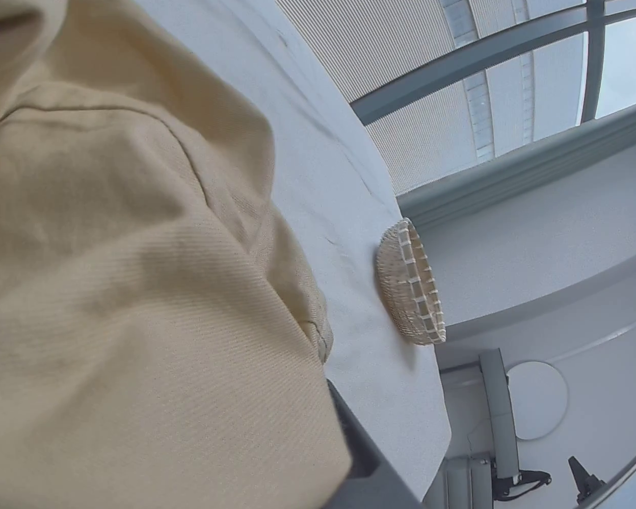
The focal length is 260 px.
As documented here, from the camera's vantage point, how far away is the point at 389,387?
1.216 ft

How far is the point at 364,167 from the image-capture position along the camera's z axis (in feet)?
2.55

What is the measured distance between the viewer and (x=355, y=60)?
1097 millimetres

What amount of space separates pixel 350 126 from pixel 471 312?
4.965 ft

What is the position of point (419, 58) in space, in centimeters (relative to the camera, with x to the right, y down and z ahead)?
(53.8, -98.0, 110.3)

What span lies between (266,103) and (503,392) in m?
2.33

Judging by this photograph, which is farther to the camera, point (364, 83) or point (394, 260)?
point (364, 83)

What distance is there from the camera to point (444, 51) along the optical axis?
42.11 inches

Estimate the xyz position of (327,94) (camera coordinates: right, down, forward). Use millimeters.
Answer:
(37, -494, 737)

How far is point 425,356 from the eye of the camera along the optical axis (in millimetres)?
680

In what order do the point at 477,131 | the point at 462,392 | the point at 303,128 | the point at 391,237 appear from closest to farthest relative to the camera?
the point at 303,128
the point at 391,237
the point at 477,131
the point at 462,392

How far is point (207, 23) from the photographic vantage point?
24.5 centimetres

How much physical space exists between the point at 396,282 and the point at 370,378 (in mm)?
177

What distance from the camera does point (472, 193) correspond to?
1.69 meters

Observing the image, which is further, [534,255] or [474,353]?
[474,353]

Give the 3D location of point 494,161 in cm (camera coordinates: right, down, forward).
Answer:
(117.3, -59.0, 151.1)

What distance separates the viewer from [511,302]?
1.56 m

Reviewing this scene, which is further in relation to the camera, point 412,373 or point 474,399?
point 474,399

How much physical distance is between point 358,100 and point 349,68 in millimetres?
191

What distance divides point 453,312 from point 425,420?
1.41 m

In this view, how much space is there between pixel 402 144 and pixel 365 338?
1.43 m

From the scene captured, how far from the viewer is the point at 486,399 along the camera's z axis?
1908 mm

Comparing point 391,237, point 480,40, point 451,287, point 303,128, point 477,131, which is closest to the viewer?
point 303,128
